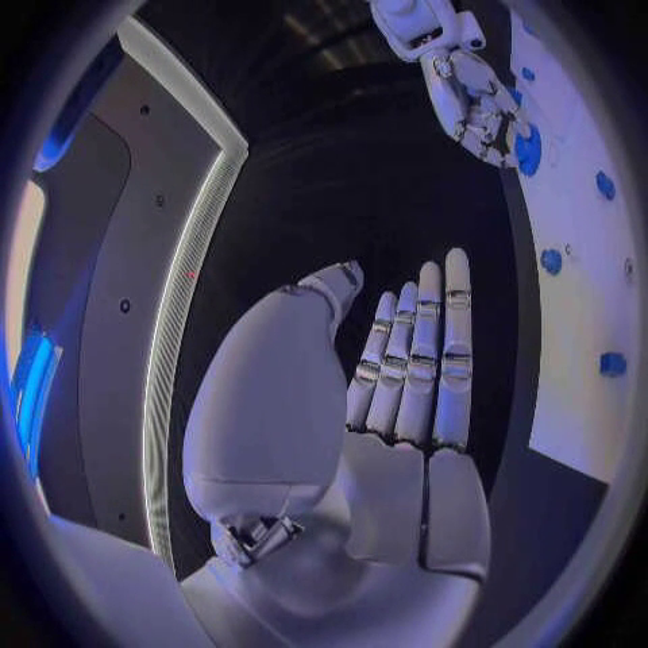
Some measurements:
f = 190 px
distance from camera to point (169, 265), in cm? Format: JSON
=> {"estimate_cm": 58.7}
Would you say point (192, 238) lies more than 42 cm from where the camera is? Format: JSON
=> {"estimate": true}
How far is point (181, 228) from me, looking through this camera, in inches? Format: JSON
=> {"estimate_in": 23.9}
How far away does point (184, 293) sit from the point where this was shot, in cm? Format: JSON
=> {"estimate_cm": 63.0}
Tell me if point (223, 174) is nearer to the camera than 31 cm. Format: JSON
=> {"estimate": false}
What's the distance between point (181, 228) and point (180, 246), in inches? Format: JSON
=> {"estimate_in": 2.7}
